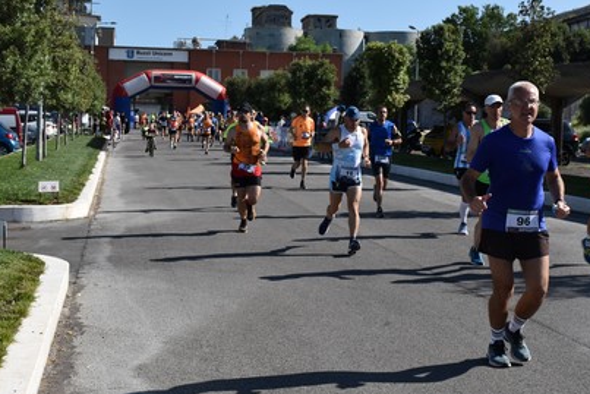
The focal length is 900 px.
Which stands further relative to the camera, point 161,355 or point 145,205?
point 145,205

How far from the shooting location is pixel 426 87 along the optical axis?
122 ft

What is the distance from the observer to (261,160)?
12704 mm

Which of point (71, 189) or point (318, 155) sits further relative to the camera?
point (318, 155)

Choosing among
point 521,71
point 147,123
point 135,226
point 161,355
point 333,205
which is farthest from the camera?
point 147,123

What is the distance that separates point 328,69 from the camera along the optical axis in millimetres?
49342

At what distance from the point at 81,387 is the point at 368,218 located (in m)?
9.33

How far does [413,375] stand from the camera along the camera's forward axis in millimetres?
5854

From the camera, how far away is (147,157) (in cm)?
3477

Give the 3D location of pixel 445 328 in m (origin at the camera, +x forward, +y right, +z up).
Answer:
(7.08, 1.18, -1.03)

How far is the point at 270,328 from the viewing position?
23.4 feet

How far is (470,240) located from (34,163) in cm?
1660

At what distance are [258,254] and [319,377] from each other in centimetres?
518

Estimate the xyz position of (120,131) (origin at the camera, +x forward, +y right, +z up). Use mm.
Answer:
(53471, -10265, 3891)

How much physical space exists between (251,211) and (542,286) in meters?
7.65

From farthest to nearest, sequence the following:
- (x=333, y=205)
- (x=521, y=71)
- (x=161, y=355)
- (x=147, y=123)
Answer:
(x=147, y=123) > (x=521, y=71) > (x=333, y=205) > (x=161, y=355)

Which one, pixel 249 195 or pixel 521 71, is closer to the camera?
pixel 249 195

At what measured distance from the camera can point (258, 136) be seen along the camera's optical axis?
1270 cm

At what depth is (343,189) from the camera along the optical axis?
11107mm

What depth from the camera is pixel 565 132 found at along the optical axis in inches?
1442

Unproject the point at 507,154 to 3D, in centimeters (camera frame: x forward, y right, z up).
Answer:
(588, 139, 28)

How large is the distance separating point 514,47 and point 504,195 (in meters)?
22.5

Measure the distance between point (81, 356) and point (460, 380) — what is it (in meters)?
2.67
